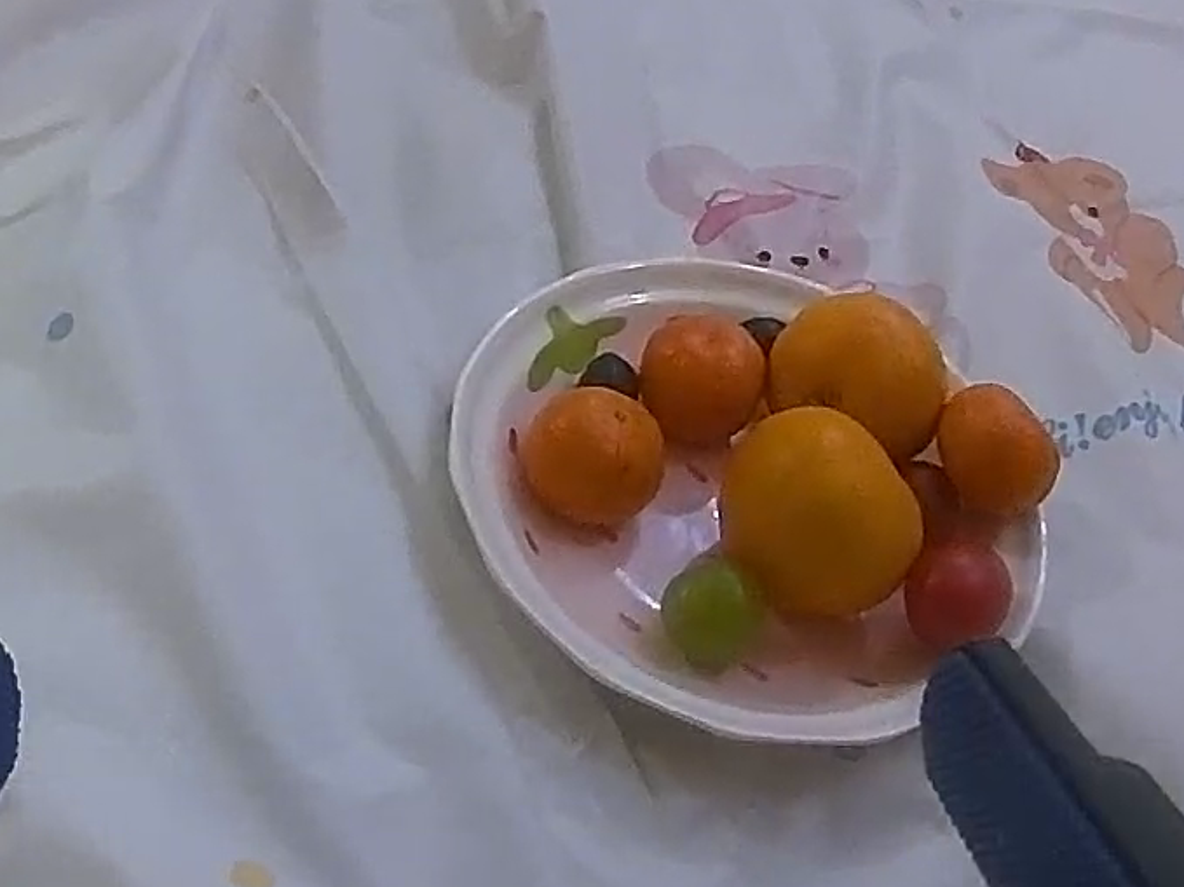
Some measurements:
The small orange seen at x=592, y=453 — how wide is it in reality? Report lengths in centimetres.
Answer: I'd estimate 4.3 cm.
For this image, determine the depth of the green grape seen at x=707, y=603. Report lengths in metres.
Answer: Maybe 0.285 m.
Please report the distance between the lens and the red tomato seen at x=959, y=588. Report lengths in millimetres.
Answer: 278 mm.
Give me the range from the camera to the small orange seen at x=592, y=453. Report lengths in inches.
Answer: Maybe 12.3 in.
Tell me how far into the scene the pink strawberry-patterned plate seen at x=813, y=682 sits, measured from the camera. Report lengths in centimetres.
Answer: It's about 29.0 cm away.
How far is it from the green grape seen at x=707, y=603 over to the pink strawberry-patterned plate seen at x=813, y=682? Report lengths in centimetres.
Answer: It's about 4.4 cm.
